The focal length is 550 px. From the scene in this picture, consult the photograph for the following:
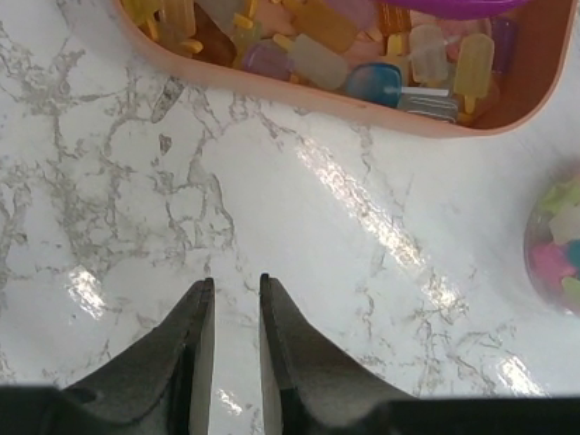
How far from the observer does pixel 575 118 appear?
0.294 meters

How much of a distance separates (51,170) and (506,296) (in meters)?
0.230

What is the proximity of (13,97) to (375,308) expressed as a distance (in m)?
0.191

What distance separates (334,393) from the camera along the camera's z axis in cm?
7.6

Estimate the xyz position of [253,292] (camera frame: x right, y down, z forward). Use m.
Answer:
(-0.017, 0.035, 0.256)

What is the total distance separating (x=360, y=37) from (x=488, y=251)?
125 mm

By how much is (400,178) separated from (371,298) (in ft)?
0.195

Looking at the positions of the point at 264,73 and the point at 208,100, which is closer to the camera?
the point at 264,73

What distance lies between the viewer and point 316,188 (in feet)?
0.854

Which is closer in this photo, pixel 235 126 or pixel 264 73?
pixel 264 73

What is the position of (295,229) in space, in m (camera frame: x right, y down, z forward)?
(0.002, 0.006, 0.259)

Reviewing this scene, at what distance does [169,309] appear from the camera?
0.246 m

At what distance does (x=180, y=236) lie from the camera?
245mm

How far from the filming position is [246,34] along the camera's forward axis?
0.217m

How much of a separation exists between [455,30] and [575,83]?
0.257 ft

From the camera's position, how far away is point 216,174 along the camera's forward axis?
0.247 metres

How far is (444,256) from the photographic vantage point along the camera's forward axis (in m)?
0.280

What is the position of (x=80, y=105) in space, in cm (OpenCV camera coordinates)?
(-9.0, -4.8, 23.0)

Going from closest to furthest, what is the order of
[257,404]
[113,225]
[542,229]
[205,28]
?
[205,28]
[113,225]
[257,404]
[542,229]

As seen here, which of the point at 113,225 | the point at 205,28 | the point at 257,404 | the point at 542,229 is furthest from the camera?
the point at 542,229

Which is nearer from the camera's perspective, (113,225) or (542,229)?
(113,225)

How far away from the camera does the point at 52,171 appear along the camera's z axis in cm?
22.8
